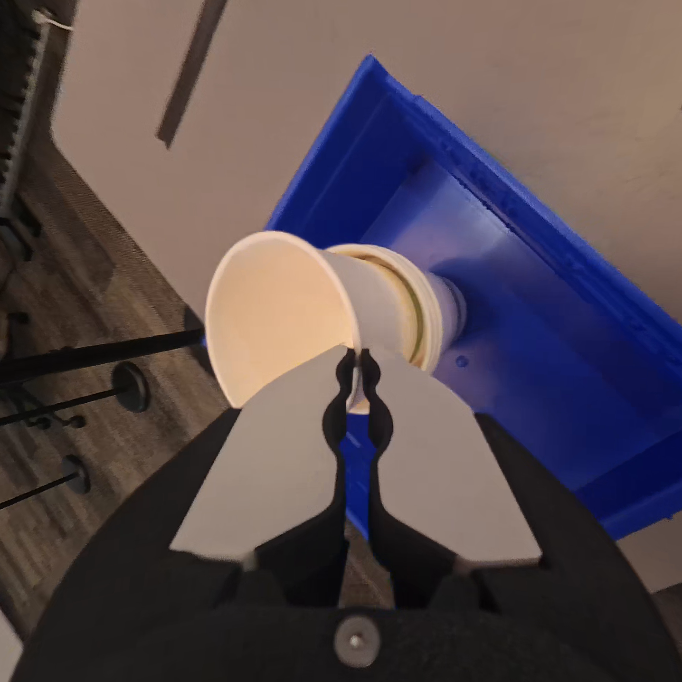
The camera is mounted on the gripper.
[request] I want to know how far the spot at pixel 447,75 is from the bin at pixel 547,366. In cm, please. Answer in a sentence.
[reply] As the crow flies, the spot at pixel 447,75 to the bin at pixel 547,366 is 21.7 centimetres.
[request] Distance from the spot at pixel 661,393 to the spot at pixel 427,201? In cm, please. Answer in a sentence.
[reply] Taking depth into account, the spot at pixel 427,201 and the spot at pixel 661,393 are 21.1 centimetres apart.
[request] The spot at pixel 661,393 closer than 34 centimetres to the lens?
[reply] yes
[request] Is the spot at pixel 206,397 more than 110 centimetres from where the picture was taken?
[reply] yes
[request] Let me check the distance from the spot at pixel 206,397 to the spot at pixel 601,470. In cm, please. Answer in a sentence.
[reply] The actual distance between the spot at pixel 206,397 and the spot at pixel 601,470 is close to 153.5 centimetres.
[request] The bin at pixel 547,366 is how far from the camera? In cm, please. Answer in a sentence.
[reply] The camera is separated from the bin at pixel 547,366 by 27.2 centimetres.
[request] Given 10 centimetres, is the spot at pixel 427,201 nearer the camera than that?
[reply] no
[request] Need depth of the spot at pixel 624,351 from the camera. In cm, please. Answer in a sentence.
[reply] The image puts the spot at pixel 624,351 at a depth of 24.8 centimetres.
